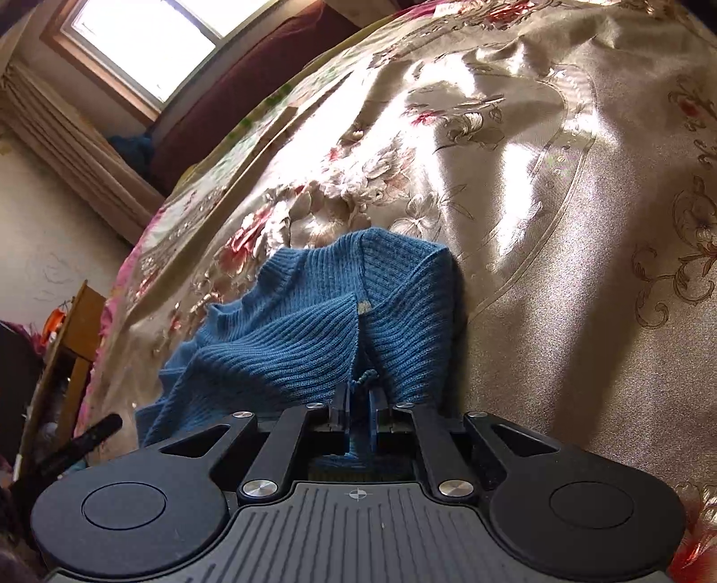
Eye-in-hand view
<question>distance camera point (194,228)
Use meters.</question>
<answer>0.681m</answer>
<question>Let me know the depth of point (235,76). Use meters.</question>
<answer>1.524m</answer>
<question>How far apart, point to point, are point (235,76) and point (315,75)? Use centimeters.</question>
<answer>113.7cm</answer>
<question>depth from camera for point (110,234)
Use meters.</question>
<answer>1.968m</answer>
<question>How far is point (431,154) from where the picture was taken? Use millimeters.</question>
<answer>239mm</answer>
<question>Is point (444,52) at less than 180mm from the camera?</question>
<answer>no</answer>
